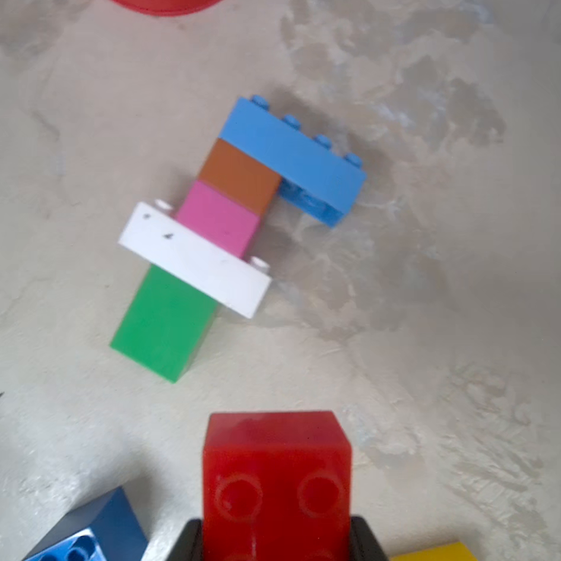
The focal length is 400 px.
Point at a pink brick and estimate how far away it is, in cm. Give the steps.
Position in the image: (211, 214)
Edge pixels: (186, 199), (251, 238)
Size in pixels = sqrt((251 - 186)^2 + (238 - 199)^2) = 76 px
Real size ≈ 3.2 cm
Distance = focal length * real size / size in pixels = 400 * 3.2 / 76 = 16.8 cm
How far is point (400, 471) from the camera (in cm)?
21.3
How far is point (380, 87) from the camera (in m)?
0.211
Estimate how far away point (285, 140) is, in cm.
17.6
